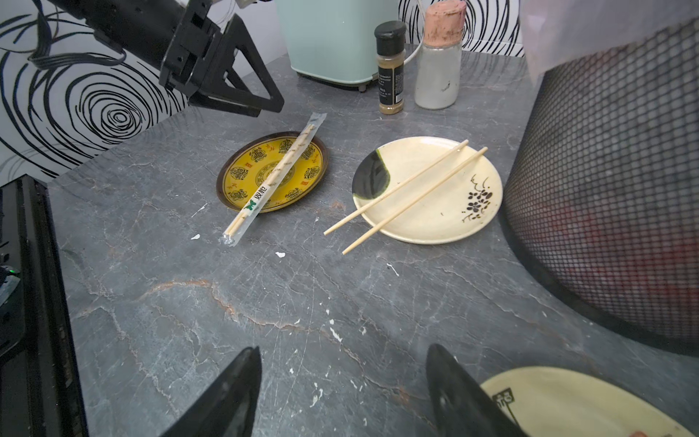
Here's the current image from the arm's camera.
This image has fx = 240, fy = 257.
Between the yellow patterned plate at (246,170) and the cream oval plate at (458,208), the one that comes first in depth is the cream oval plate.
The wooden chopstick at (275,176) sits 11.8 inches from the camera.
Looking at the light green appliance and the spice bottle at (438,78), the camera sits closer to the spice bottle.
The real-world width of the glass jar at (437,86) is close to 2.3 inches.
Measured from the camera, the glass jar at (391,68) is 13.2 inches away.
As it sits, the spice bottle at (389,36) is 4.2 inches tall.
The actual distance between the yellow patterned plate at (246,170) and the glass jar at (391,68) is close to 9.5 inches.
